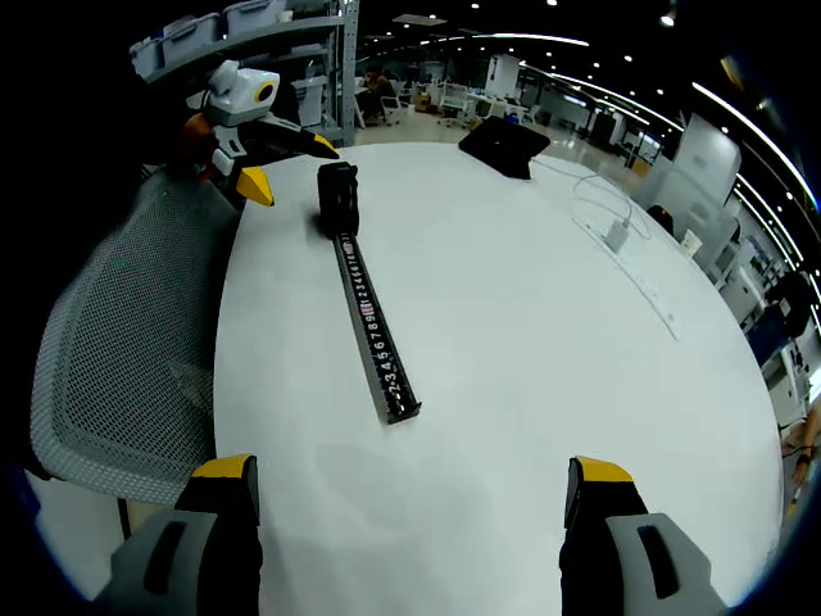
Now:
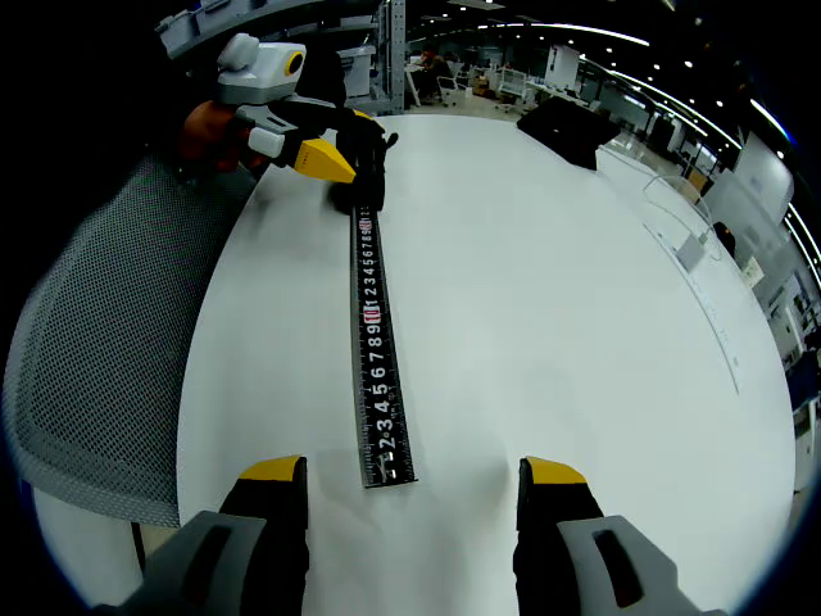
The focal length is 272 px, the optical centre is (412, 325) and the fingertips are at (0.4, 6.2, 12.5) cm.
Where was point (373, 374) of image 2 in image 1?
[384, 367]
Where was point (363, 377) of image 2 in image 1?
[377, 372]
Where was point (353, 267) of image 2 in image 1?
[346, 281]
